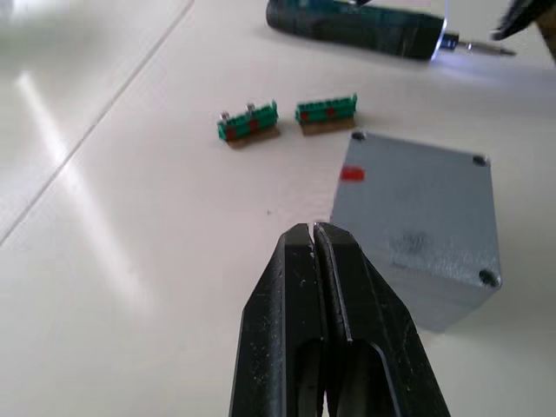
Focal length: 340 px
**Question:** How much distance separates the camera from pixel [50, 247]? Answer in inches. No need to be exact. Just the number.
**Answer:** 8

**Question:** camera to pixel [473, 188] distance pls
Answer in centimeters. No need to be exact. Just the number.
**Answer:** 16

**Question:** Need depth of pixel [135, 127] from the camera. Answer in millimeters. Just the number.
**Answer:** 280

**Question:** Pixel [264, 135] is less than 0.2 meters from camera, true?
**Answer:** No

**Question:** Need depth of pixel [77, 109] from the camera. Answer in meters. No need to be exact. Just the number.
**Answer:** 0.30

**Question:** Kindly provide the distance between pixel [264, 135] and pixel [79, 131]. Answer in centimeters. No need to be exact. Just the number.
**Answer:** 15

